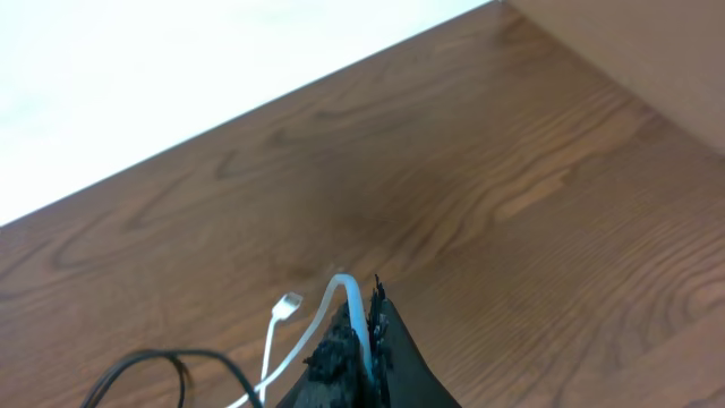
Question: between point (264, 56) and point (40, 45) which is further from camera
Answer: point (264, 56)

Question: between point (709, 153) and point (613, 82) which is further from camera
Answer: point (613, 82)

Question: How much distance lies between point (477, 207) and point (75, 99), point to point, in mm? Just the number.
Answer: 509

